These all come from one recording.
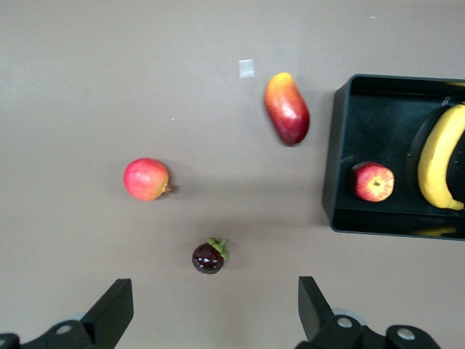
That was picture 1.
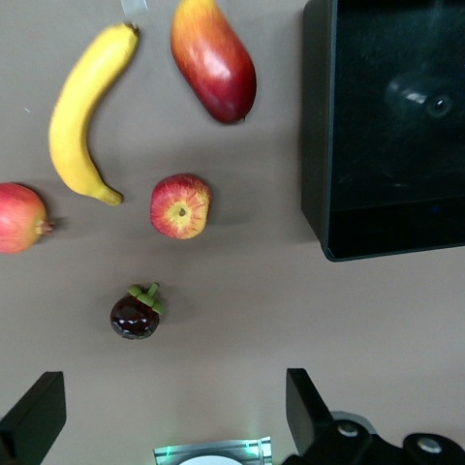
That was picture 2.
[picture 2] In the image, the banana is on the left.
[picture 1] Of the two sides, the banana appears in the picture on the right.
